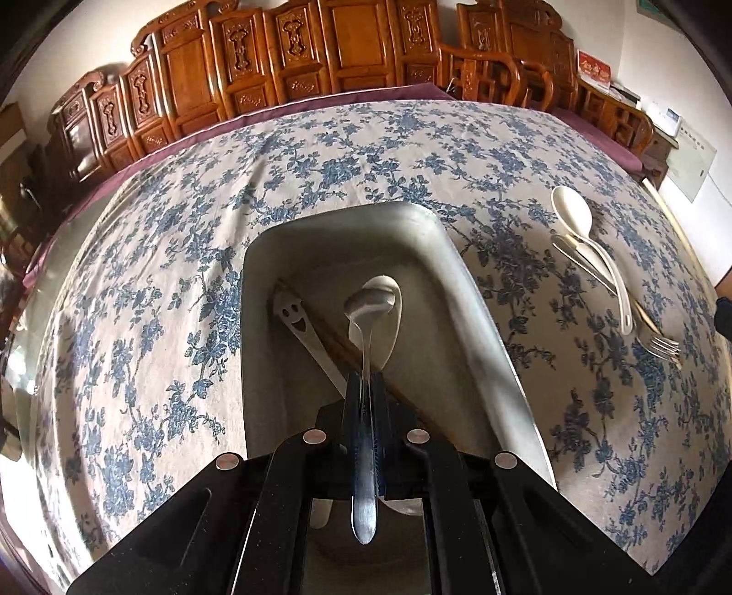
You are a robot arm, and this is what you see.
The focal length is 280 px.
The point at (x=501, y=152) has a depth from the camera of 324 mm.
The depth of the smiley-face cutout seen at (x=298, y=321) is 183 mm.
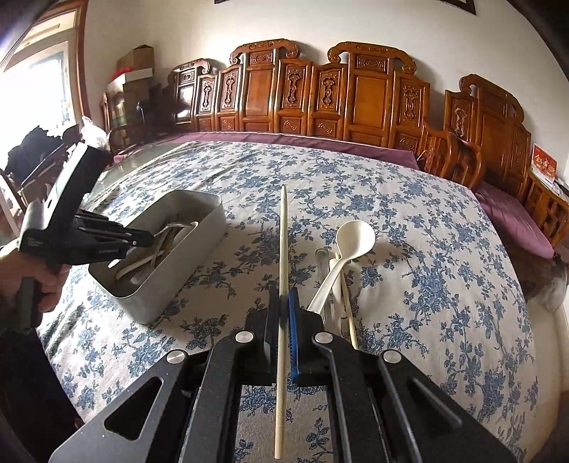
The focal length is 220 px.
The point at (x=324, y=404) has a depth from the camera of 152 mm.
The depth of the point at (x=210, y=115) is 1405 mm.
